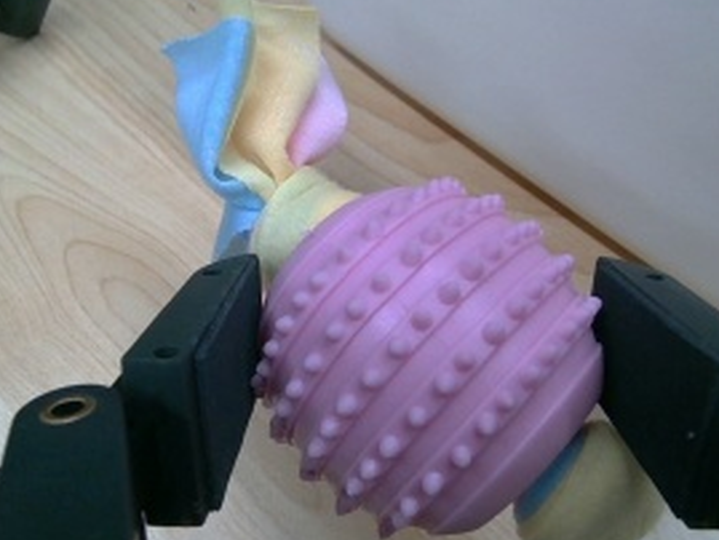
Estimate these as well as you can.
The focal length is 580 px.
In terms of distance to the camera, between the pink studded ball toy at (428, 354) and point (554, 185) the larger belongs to point (554, 185).
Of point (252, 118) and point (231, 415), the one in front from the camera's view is point (231, 415).
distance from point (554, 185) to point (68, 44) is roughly 21.0cm
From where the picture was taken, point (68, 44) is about 25.2cm away.
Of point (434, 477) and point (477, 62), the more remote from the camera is point (477, 62).
